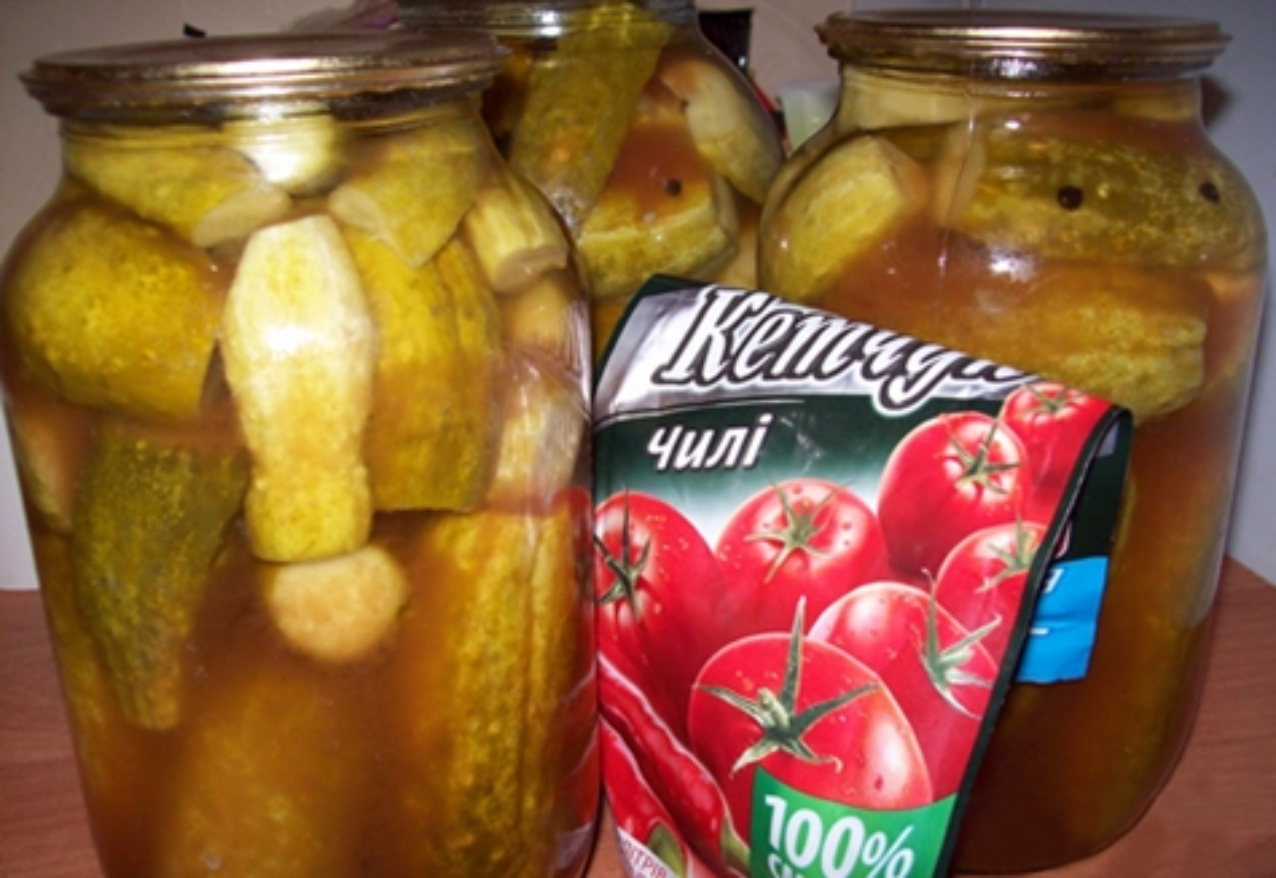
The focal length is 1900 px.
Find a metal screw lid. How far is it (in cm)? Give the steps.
Position in the image: (259, 71)
Opposite edges: (28, 81), (500, 55)
Size in pixels = √((500 − 28)² + (81 − 55)²) = 473 px
True size ≈ 8.9 cm
Depth = focal length × true size ÷ size in pixels = 1900 × 8.9 ÷ 473 = 35.8 cm
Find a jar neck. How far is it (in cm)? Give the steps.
Position in the image: (1003, 98)
Opposite edges: (839, 98), (1199, 98)
Size in pixels = 1199 − 839 = 360 px
True size ≈ 8.0 cm
Depth = focal length × true size ÷ size in pixels = 1900 × 8.0 ÷ 360 = 42.2 cm
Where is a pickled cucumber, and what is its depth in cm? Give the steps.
Position in the image: (302, 387)
Opposite edges: (294, 221), (310, 557)
Size in pixels = √((310 − 294)² + (557 − 221)²) = 336 px
True size ≈ 6.4 cm
Depth = focal length × true size ÷ size in pixels = 1900 × 6.4 ÷ 336 = 36.2 cm
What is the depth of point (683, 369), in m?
0.424
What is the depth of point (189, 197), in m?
0.364
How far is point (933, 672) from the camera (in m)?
0.377
